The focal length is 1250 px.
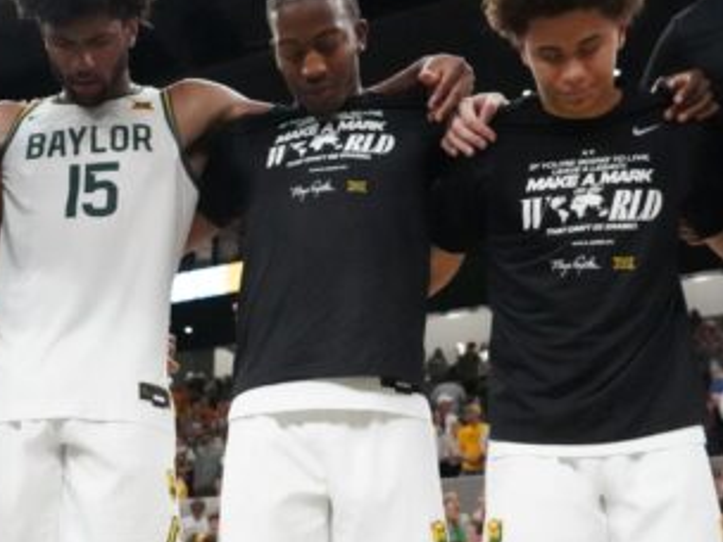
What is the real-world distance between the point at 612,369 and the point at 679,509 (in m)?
0.33

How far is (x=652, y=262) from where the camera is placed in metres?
2.90

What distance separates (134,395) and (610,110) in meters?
1.31

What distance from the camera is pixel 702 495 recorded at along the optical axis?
2.73 m

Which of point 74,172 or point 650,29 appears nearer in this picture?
point 74,172

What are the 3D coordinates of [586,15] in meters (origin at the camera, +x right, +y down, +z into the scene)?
(0.51, -0.59, 3.00)

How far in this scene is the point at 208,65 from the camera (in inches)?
499

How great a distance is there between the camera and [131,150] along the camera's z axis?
3.03m

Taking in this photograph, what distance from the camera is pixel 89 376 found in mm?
2799

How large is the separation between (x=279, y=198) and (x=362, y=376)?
492 mm

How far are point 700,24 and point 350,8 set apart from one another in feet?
2.73

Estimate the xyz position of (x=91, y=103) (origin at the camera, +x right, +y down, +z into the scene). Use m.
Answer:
(-0.68, -0.42, 3.13)

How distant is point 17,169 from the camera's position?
3.08 metres

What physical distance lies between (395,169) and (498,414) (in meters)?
0.63

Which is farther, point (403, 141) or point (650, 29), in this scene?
point (650, 29)

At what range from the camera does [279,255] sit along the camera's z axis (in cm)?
295

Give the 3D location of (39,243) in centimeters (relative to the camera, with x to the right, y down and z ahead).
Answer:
(-78, -7, 296)

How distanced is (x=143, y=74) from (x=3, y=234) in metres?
10.2

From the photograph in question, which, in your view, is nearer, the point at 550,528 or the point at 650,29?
the point at 550,528

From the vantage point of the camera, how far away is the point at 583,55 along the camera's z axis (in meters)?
2.97

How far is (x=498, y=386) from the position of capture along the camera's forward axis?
2.92m
